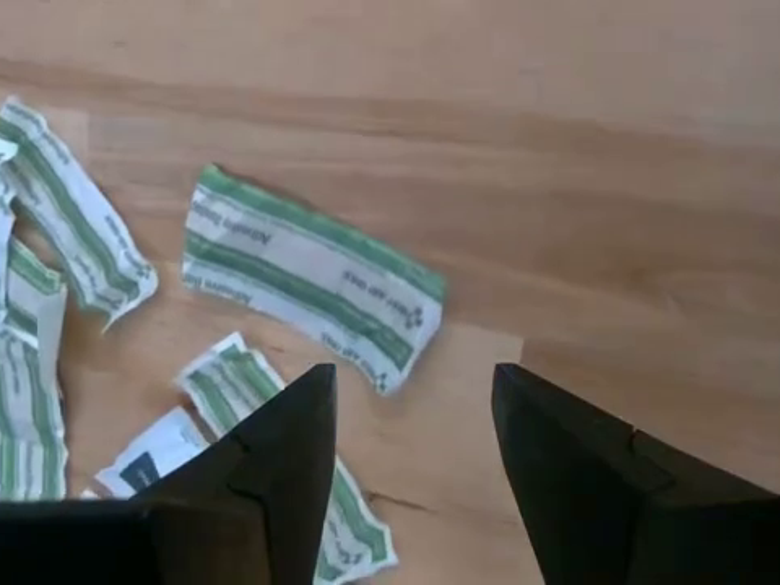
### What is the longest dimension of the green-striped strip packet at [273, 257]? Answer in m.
0.080 meters

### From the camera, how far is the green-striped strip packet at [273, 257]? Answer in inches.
6.0 inches

